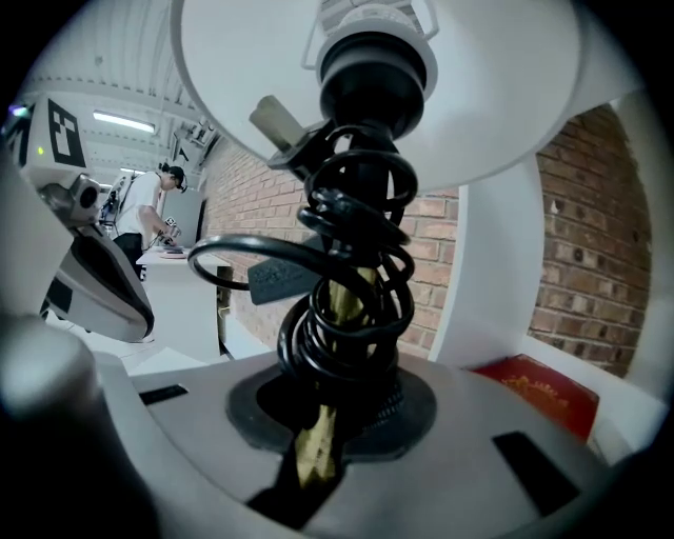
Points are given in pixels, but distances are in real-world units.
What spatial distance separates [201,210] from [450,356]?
288.9 cm

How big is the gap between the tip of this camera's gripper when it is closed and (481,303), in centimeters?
19.0

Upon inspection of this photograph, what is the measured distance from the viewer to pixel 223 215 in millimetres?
1202

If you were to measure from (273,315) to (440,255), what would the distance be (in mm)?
742

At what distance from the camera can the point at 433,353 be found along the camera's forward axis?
162 millimetres

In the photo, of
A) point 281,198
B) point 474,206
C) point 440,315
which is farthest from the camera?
point 281,198

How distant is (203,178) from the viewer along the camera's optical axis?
2098 millimetres

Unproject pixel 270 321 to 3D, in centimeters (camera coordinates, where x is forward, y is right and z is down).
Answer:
(75.5, -34.6, 27.7)

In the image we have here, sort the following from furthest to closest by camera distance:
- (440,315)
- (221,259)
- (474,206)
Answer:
(221,259) > (440,315) > (474,206)

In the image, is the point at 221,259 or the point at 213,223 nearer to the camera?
the point at 221,259

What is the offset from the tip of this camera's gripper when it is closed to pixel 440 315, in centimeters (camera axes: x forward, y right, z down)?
(25.2, 27.1, 7.0)

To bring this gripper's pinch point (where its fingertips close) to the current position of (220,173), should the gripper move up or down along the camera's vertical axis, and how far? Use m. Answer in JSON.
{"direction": "up", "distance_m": 1.145}

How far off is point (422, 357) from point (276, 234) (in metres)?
0.759

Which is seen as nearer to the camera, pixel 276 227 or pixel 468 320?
pixel 468 320

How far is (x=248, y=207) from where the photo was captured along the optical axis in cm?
92.3

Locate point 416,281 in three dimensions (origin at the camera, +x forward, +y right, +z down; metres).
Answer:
(0.397, 0.209, 0.037)

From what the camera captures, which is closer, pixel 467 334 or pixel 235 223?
pixel 467 334

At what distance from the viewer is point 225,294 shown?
1111 mm

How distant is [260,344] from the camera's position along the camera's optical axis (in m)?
0.807

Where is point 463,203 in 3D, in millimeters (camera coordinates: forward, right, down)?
(145, 143, -72)

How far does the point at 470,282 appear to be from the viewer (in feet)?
0.493

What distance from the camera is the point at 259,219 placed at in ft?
2.713

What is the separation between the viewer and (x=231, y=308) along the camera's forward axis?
104.6 cm

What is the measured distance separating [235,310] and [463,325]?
1.246 meters

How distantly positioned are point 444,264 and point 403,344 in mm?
246

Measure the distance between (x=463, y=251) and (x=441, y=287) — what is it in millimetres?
257

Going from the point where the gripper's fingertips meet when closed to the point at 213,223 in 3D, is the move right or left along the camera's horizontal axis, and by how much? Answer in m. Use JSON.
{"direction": "left", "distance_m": 1.300}
